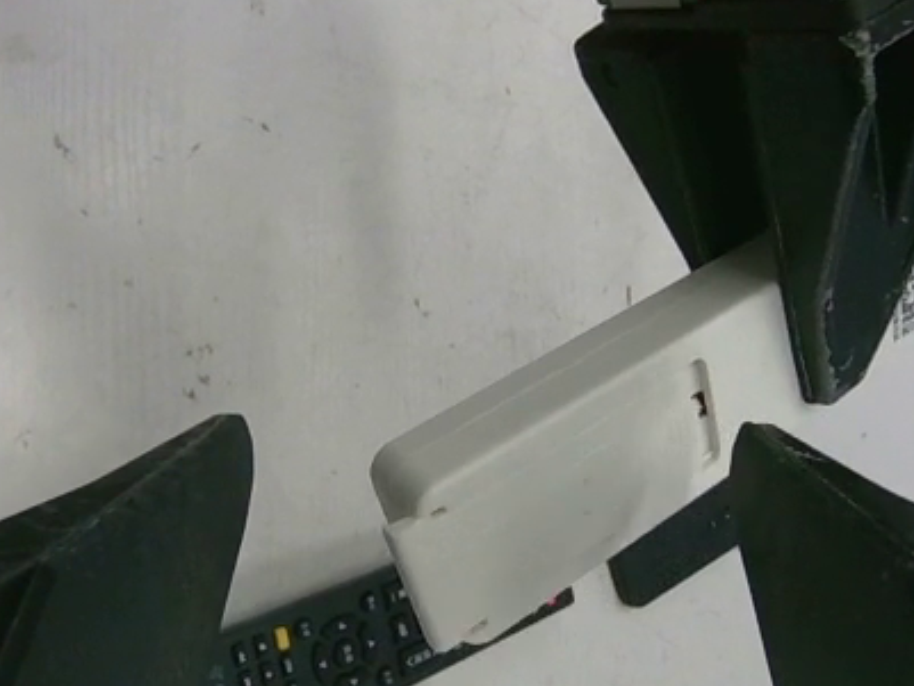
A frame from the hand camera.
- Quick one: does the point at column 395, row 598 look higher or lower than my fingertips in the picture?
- In the picture, the point at column 395, row 598 appears lower than the fingertips.
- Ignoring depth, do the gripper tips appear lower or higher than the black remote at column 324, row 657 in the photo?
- In the photo, the gripper tips appear higher than the black remote at column 324, row 657.
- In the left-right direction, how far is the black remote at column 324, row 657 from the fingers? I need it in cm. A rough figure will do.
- It comes to 6 cm to the left.
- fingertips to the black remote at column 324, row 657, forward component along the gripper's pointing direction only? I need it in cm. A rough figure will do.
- 4 cm along the approach axis.
